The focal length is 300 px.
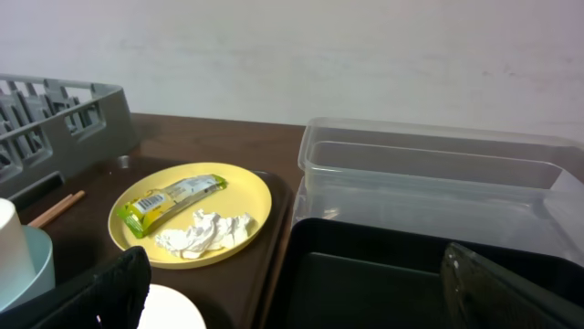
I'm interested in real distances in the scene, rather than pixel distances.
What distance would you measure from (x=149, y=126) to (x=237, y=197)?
31.7 cm

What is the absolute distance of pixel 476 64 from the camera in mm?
522

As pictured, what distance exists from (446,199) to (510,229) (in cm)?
11.3

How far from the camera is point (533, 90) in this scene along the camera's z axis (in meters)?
0.531

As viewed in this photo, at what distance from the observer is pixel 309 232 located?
12.24 inches

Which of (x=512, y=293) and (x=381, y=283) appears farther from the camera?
(x=381, y=283)

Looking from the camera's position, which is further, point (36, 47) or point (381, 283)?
point (36, 47)

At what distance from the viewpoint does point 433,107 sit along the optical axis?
0.570 m

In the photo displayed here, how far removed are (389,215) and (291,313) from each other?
140mm

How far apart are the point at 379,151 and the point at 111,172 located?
390 millimetres

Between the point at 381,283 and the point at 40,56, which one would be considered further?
the point at 40,56

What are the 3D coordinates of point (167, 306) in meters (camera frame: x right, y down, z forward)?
(-0.091, 0.107, 0.220)

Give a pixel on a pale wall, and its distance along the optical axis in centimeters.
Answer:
(292,55), 55.7 centimeters

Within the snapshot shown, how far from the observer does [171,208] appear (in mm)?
348

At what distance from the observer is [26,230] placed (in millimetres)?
273

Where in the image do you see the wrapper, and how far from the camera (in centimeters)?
(169, 198), 34.9 centimeters

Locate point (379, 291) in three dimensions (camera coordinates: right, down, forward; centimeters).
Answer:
(8.6, 12.2, 28.2)

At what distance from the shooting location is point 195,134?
22.37 inches

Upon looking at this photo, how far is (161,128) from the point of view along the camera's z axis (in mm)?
587
